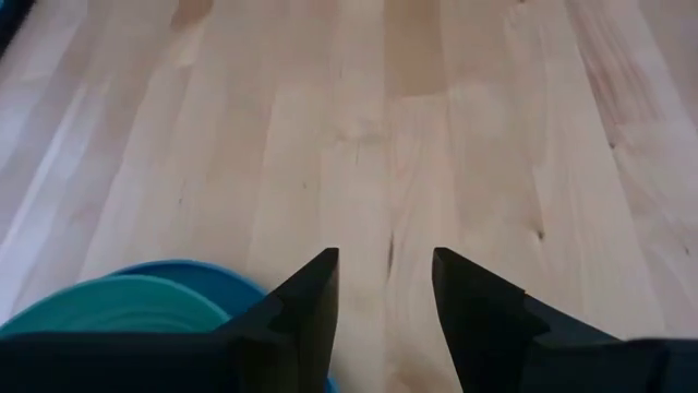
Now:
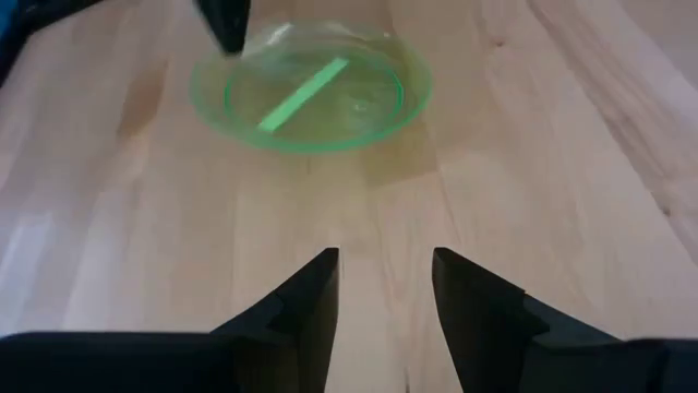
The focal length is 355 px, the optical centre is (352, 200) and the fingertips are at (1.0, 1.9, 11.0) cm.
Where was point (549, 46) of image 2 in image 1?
[561, 9]
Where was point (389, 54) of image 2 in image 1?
out of view
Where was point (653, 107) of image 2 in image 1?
[627, 67]
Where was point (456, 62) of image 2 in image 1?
[481, 9]
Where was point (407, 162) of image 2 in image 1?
[423, 79]
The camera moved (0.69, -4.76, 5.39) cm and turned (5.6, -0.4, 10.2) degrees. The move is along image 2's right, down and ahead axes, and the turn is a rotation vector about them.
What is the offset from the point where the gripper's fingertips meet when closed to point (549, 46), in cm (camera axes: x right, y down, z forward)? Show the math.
Same point in image 1: (561, 9)
Lens distortion: small
With the camera's turn undone = (561, 9) rotated by (-5.6, 0.4, -10.2) degrees = (521, 19)
Parallax in x = 521 − 549 = -28 px
Pixels from centre = 521 − 352 = 169 px
Depth = (focal length × move right − pixels from centre × move ahead) ÷ parallax = (355 × 0.69 − 169 × 5.39) ÷ (-28) = (244.95 − 910.91) ÷ (-28) = -665.96 ÷ (-28) = 23.8 cm
Right of the camera ≈ 13.4 cm
Down from the camera ≈ -10.5 cm
From the fingertips = (right, down, depth) − fingertips = (13.4, -10.5, 23.8) − (1.0, 1.9, 11.0) = (12.4, -12.4, 12.8) cm
Would closing now pinch that exact spot? no
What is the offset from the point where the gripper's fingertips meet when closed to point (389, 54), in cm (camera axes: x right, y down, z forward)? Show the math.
Same point in image 1: out of view, so can't triangulate
Depth by eye ≈ 27.3 cm
Right of the camera = (x − centre x) × depth ÷ focal length = (389 − 352) × 27.3 ÷ 355 = 2.8 cm
Down from the camera = (y − centre y) × depth ÷ focal length = (54 − 200) × 27.3 ÷ 355 = -11.2 cm
From the fingertips = (right, down, depth) − fingertips = (2.8, -11.2, 27.3) − (1.0, 1.9, 11.0) = (1.8, -13.1, 16.3) cm
Would closing now pinch that exact spot? no
